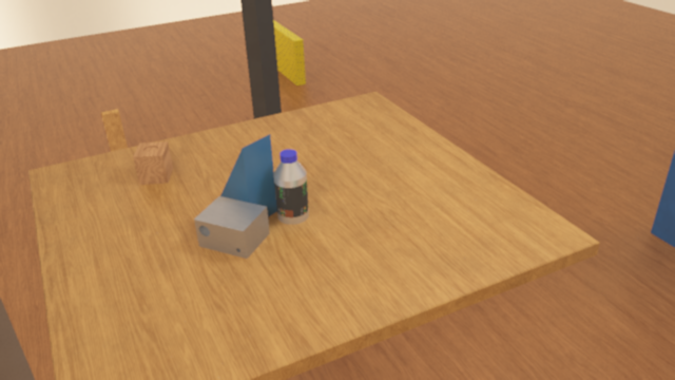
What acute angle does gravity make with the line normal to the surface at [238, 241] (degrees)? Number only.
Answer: 90
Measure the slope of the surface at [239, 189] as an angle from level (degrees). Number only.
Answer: 90
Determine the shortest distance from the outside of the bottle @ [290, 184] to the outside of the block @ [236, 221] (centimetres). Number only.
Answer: 3.9
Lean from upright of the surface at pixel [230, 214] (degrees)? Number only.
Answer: 90
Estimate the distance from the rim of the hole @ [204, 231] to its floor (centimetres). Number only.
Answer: 1.2
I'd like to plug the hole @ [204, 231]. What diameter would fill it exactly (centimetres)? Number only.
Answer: 2.2
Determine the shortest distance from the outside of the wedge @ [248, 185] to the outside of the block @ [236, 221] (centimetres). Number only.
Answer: 0.7
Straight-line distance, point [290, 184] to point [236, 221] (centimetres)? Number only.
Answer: 11.6
